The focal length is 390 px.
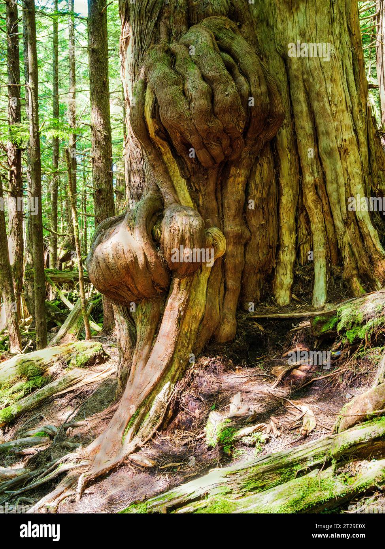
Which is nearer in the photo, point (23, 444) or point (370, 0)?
point (23, 444)

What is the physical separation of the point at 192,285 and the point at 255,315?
3.19 feet

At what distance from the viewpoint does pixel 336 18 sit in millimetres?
4832

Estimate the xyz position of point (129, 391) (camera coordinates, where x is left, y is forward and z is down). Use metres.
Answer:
(0.62, 3.86, 1.15)

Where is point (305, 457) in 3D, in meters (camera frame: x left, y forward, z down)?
(-0.76, 2.63, 1.23)

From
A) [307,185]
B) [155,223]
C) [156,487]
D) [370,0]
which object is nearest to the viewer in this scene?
[156,487]

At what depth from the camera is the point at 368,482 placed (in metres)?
2.37

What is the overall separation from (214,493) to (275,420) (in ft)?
2.89

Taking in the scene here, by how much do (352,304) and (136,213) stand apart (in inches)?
88.7

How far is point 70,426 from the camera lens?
439cm

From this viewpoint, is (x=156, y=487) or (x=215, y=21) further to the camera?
(x=215, y=21)

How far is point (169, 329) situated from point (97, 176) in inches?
192

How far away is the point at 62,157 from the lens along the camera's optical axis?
1694 cm

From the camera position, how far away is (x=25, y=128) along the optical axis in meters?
7.41

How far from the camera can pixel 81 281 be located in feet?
22.4

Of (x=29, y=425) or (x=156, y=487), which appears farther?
(x=29, y=425)

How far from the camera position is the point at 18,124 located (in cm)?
719

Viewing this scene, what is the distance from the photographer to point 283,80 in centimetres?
474

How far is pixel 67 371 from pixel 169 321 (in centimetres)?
250

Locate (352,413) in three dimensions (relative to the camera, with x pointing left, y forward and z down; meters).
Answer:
(-1.10, 2.71, 0.96)

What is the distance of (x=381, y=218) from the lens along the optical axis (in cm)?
474

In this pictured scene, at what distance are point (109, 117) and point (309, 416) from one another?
22.8 ft

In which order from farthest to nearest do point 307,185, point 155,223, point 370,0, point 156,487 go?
point 370,0 → point 307,185 → point 155,223 → point 156,487
